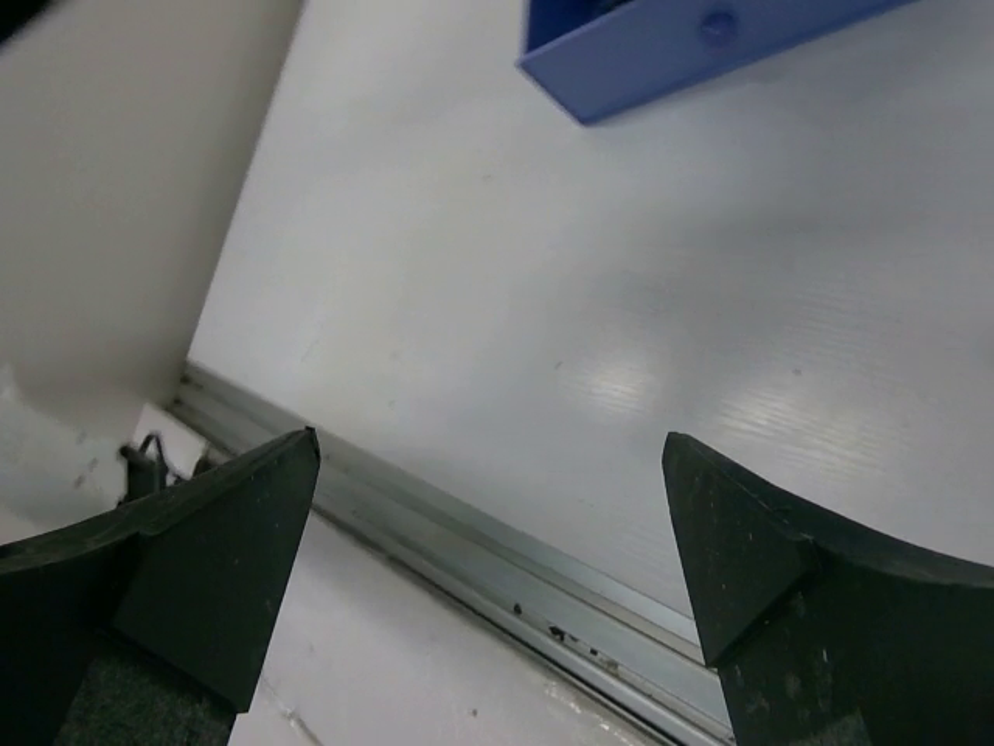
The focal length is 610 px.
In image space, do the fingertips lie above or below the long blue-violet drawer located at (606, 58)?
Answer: Below.
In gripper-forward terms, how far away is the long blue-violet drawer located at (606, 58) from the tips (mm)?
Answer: 295 millimetres.
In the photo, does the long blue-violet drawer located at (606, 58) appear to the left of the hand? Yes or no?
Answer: No
